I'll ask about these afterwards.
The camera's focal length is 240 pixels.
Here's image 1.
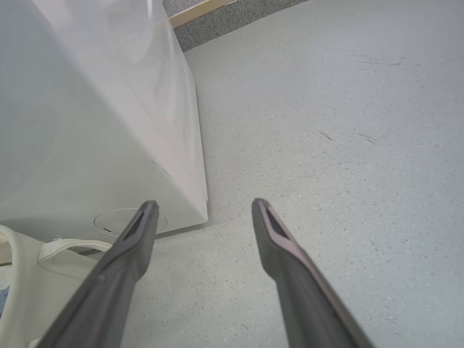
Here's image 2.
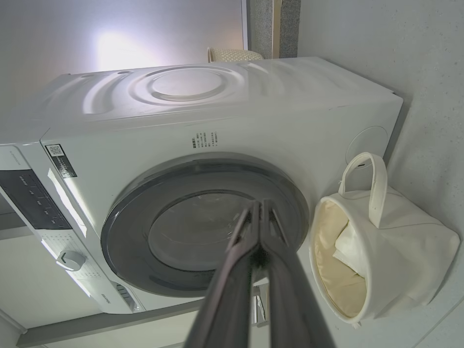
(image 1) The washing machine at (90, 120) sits 19 centimetres from the camera.
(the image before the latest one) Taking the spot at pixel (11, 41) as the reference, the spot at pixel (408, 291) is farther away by 18 centimetres.
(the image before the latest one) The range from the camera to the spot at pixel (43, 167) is 23 centimetres.
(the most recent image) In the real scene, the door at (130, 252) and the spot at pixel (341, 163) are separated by 51 centimetres, point to point.
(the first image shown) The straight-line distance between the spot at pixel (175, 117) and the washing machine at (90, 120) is 21 centimetres.
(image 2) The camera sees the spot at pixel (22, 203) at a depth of 48 centimetres.
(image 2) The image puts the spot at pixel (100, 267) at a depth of 61 centimetres.
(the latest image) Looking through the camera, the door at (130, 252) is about 56 centimetres away.
